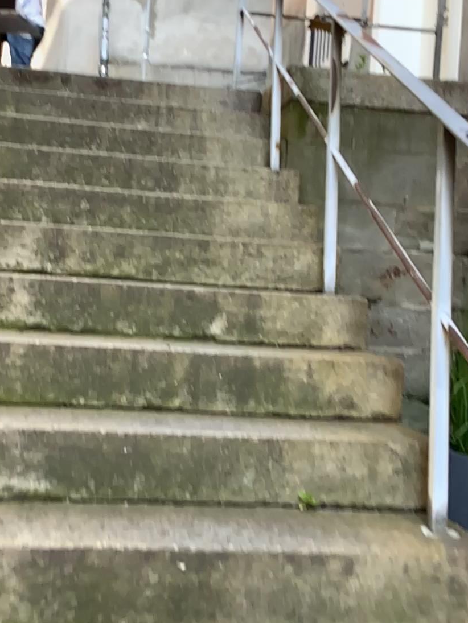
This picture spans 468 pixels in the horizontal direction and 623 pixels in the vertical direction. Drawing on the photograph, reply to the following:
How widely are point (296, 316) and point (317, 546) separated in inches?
41.3

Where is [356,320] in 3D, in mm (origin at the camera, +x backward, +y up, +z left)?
(-2881, -27, -387)

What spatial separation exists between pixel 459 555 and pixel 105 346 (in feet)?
3.60

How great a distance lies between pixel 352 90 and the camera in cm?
408

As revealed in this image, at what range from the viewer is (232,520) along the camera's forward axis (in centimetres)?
203

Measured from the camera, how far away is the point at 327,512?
2.14 metres

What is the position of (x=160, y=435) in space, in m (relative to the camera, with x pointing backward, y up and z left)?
(-2.23, -0.30, 0.18)

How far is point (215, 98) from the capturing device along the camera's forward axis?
468cm

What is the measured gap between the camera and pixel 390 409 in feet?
8.33

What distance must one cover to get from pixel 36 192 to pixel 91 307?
78cm

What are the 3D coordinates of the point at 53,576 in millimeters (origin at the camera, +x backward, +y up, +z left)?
(-1748, -506, 346)

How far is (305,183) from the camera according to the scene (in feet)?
12.8

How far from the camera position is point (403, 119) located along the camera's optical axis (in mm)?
4194

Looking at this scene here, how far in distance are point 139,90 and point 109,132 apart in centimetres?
64

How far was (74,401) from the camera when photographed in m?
2.32

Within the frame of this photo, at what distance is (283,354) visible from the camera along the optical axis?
8.65ft
